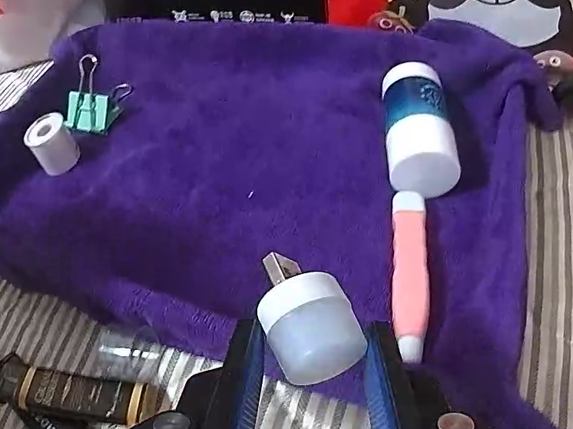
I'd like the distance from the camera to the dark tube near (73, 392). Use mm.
182
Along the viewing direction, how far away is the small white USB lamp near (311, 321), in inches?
4.4
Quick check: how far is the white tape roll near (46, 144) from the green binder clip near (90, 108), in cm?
4.7
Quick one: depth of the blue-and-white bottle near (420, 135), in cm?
22.4
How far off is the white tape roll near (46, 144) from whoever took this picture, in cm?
26.4
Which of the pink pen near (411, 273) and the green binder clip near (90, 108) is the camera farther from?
green binder clip
